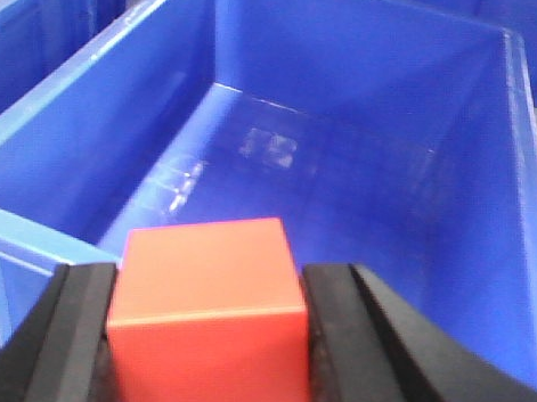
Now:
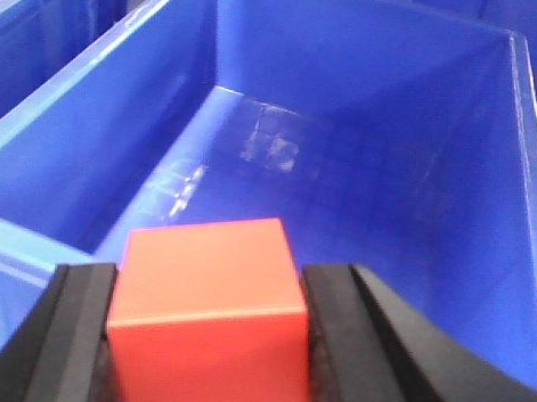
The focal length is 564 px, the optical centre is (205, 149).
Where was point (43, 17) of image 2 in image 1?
[44, 14]
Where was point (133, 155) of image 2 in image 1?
[133, 151]
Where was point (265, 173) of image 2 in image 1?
[263, 169]
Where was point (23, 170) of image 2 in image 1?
[26, 163]
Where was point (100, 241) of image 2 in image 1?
[102, 235]
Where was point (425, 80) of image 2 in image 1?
[422, 76]
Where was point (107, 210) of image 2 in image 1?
[108, 204]
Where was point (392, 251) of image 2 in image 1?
[389, 245]
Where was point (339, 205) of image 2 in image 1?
[336, 200]
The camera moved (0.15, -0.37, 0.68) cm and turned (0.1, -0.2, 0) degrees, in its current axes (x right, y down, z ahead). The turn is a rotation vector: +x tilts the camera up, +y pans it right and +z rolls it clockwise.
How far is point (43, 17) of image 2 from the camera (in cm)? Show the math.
In image 1: (44, 14)
Lens distortion: small
Without the rotation = (44, 14) rotated by (-0.1, 0.2, 0) degrees = (46, 15)
Parallax in x = 46 − 43 = 3 px, too small to triangulate
Estimated depth ≈ 56.2 cm
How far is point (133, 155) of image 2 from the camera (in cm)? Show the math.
In image 1: (133, 151)
Lens distortion: small
Without the rotation = (133, 151) rotated by (-0.1, 0.2, 0) degrees = (135, 152)
Parallax in y = 152 − 155 = -3 px, too small to triangulate
Estimated depth ≈ 58.9 cm
